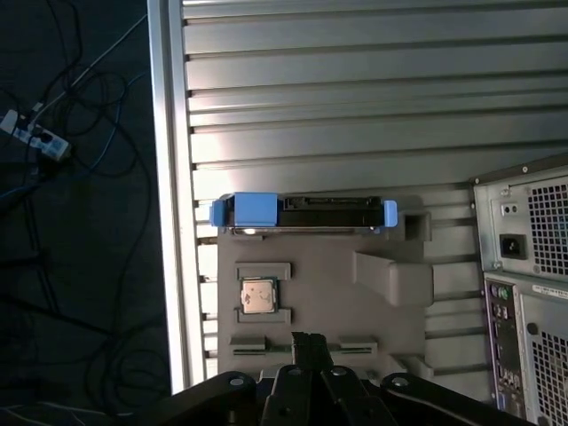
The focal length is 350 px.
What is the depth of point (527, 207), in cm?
31.8
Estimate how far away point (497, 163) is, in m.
0.384
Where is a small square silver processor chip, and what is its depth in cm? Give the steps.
Pixel: (257, 292)
Edge pixels: (240, 296), (275, 295)
Apparent size = √((275 - 240)² + (296 - 295)²) = 35 px
Real size ≈ 3.5 cm
Depth = focal length × real size / apparent size = 350 × 3.5 / 35 = 35.0 cm
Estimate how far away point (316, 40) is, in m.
0.381
